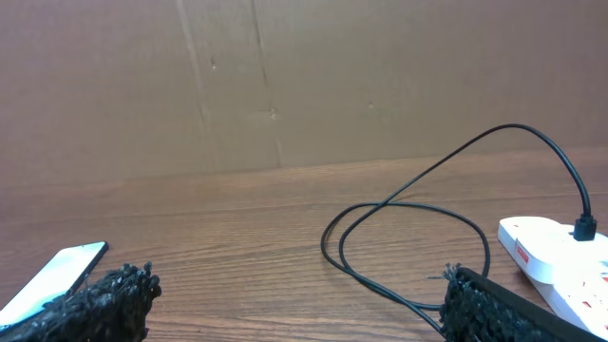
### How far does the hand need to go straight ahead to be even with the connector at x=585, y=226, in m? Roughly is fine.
Counting only the direction the gripper points, the connector at x=585, y=226 is ahead of the jaw tips by 0.15 m.

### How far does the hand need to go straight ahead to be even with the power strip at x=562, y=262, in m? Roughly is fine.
Counting only the direction the gripper points, the power strip at x=562, y=262 is ahead of the jaw tips by 0.13 m.

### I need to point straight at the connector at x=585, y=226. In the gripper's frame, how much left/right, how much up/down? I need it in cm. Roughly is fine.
To center the connector at x=585, y=226 on the tool axis, the gripper moves 24 cm to the right and 8 cm down.

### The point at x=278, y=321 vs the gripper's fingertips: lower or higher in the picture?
The point at x=278, y=321 is lower in the picture.

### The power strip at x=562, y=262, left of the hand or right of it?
The side of the gripper that the power strip at x=562, y=262 is on is the right.

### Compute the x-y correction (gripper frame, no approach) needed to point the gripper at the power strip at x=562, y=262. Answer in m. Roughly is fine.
Aligning the claw with the power strip at x=562, y=262 in the tool frame takes 0.22 m to the right and 0.11 m down.

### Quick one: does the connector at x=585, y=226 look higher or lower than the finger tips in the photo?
In the photo, the connector at x=585, y=226 appears higher than the finger tips.

